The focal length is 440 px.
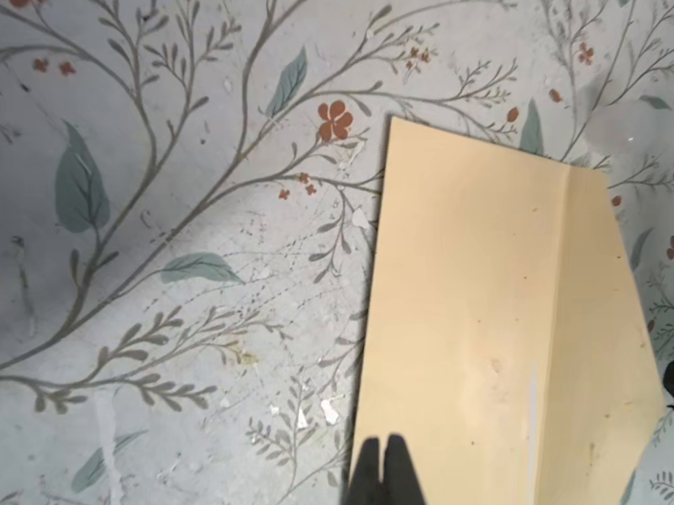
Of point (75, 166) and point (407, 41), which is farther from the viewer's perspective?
point (407, 41)

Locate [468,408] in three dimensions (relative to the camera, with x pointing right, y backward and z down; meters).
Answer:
(0.062, -0.207, 0.067)

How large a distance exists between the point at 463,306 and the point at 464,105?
0.285ft

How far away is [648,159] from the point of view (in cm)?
24.6

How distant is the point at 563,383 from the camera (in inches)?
8.85

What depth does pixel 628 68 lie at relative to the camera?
9.20 inches

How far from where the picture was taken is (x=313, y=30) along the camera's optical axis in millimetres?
171

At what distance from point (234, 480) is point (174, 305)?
0.07m

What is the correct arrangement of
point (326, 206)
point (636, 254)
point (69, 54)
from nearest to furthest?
point (69, 54)
point (326, 206)
point (636, 254)

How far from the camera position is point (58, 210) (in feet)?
0.49

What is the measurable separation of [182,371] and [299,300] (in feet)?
0.15

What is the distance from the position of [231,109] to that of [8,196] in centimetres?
7.2

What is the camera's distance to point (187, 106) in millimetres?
159

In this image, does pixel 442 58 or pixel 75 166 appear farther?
pixel 442 58

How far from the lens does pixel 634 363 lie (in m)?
0.21

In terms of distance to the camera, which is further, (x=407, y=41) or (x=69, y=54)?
(x=407, y=41)

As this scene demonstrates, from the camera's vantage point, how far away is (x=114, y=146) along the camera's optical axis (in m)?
0.15

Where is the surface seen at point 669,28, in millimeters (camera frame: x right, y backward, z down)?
(206, -244, -129)

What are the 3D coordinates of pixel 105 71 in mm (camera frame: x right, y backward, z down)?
(-75, -149, -56)

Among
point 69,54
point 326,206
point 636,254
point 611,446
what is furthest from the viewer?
point 636,254

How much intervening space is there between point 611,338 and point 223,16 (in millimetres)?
226

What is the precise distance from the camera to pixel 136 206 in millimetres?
157

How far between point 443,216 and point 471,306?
0.04 meters
